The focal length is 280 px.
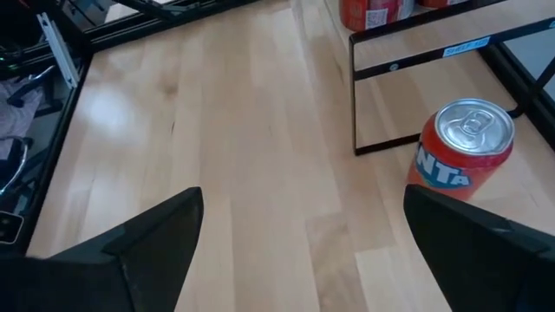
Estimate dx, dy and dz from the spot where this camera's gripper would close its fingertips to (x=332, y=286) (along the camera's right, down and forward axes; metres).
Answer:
(0.049, 0.120, 0.190)

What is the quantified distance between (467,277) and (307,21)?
21.00 inches

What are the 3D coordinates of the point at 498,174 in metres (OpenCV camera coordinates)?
(0.249, 0.021, 0.314)

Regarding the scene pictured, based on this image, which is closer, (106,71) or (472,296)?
(472,296)

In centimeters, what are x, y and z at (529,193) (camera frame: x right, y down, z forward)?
(26.9, 4.0, 29.7)

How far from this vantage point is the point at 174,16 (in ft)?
2.01

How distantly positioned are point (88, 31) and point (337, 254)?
726mm

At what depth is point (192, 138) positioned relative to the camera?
0.45m

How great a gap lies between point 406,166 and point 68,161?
1.806 ft

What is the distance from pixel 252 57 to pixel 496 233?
0.50 m

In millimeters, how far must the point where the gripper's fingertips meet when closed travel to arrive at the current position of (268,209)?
257

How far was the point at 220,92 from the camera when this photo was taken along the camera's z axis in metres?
0.49

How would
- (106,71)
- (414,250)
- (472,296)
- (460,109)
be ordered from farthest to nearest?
(106,71)
(414,250)
(460,109)
(472,296)

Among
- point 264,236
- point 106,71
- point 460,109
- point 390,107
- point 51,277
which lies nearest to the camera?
point 51,277

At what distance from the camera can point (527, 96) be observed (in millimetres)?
324

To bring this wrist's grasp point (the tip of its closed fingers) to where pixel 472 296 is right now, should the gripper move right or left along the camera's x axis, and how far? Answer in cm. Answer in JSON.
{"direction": "right", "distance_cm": 4.2}

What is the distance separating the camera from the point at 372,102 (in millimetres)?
402

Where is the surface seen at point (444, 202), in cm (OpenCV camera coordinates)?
(5.2, 1.4, 8.7)

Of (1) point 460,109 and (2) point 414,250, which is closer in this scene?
(1) point 460,109

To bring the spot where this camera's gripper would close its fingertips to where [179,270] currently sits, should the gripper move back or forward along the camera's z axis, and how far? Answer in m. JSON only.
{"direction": "back", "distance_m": 0.022}

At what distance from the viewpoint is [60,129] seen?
1.767 ft

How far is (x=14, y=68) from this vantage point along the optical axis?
0.68 metres

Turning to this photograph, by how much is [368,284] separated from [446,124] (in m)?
0.18

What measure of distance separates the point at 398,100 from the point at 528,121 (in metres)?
0.15

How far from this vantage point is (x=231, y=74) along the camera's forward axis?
1.655 ft

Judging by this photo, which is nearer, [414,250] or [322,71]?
[414,250]

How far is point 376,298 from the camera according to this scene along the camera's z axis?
28.4 cm
